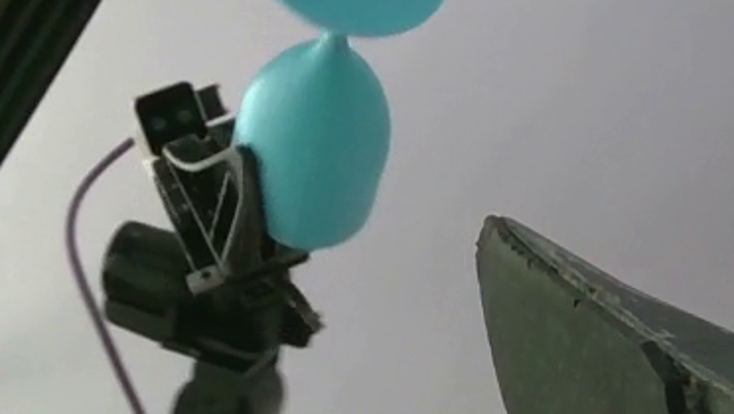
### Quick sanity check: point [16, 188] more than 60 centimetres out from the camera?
yes

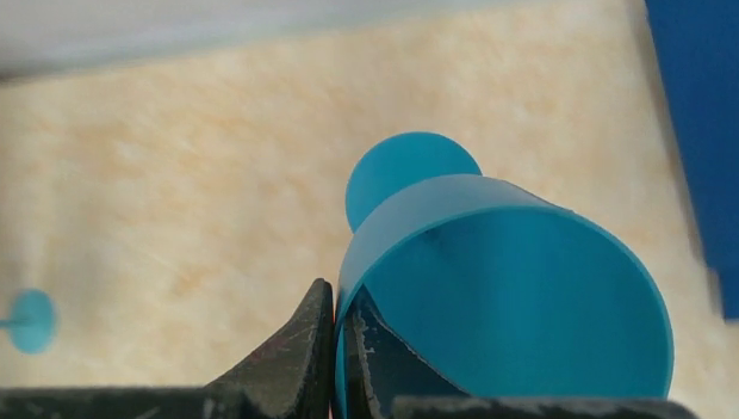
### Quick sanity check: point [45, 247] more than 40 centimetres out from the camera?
yes

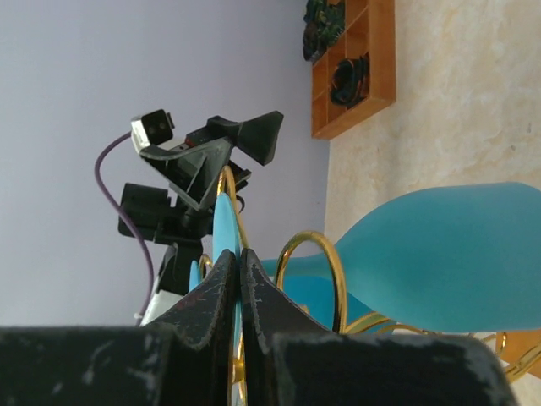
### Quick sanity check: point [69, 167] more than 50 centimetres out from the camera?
yes

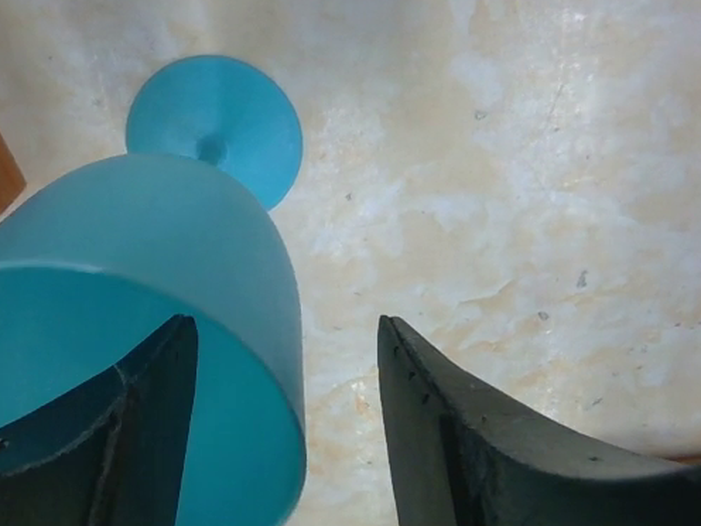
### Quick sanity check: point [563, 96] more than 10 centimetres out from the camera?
yes

